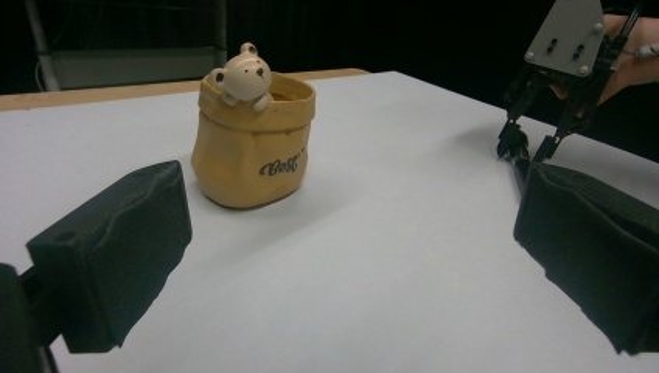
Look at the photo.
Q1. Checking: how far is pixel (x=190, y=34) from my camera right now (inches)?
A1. 71.0

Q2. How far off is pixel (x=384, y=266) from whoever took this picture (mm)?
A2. 209

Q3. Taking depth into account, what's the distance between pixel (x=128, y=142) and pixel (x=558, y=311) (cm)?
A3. 34.1

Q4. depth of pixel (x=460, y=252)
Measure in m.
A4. 0.234

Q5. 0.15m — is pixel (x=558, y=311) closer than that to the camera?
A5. no

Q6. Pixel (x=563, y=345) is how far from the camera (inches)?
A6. 7.1

